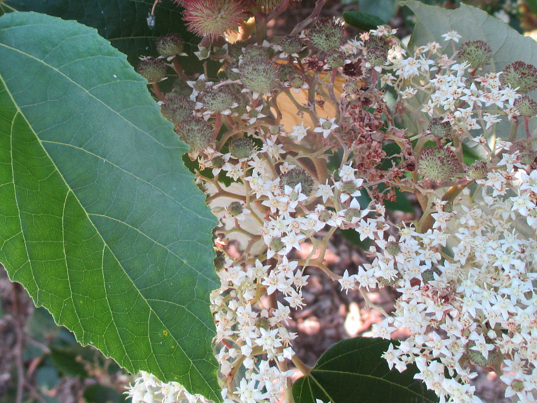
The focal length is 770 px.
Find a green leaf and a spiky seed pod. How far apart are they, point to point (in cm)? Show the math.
Green leaf: pixel (83, 190), depth ≈ 22.2 cm
Spiky seed pod: pixel (212, 13), depth ≈ 23.6 cm
Difference across the image ≈ 6.5 cm
Depth difference = 23.6 − 22.2 = 1.4 cm
Total distance = √(difference across the image² + depth difference²) = √(6.5² + 1.4²) = 6.6 cm
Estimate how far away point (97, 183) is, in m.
0.222
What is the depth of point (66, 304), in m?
0.216
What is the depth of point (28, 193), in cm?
22.0
